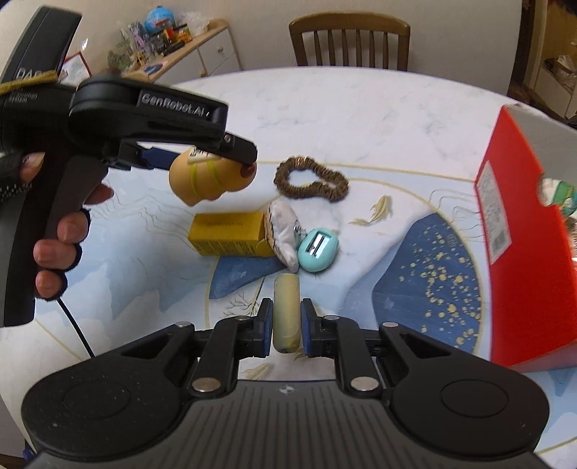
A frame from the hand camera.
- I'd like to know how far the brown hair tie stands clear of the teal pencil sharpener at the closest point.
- 4.8 centimetres.
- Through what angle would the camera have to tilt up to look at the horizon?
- 55°.
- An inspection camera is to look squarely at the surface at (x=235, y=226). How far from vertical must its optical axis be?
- 3°.
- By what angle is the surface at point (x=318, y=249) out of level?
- 9°.
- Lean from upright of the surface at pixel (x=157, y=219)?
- 90°.
